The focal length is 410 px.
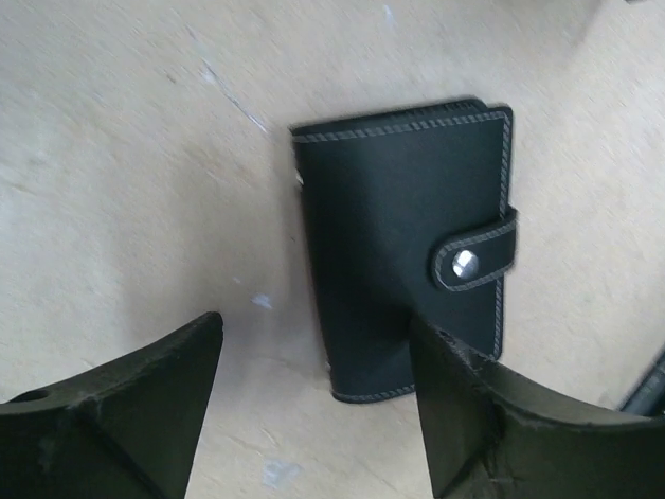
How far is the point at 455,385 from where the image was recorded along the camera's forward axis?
3.67 inches

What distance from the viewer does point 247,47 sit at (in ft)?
0.419

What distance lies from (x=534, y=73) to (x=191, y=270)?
0.148 metres

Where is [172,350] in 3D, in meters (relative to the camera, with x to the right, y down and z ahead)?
(-0.041, 0.026, 0.105)

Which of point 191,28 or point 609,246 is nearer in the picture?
point 191,28

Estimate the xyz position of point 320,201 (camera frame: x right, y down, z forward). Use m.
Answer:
(-0.004, -0.015, 0.134)

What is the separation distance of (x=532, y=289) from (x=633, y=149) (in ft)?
0.252

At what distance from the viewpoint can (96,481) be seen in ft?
0.232

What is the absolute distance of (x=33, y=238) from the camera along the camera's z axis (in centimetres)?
12.8

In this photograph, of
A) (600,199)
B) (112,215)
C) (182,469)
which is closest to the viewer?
(182,469)

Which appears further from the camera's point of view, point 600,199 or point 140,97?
point 600,199

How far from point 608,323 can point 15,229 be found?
0.262 metres

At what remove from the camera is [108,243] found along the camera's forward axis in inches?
5.28

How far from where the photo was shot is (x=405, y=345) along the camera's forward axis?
0.505ft

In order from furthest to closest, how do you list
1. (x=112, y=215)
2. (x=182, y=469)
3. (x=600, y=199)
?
(x=600, y=199) > (x=112, y=215) > (x=182, y=469)

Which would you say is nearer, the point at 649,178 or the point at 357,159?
the point at 357,159

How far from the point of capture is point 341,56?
13.6 centimetres

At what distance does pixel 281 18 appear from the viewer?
0.419ft

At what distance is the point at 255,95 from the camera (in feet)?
0.435

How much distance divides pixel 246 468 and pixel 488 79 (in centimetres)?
18.7

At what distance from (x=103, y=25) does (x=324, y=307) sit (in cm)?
10.9

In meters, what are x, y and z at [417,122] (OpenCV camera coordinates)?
(0.027, -0.040, 0.130)

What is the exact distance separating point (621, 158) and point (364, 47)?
12.9cm
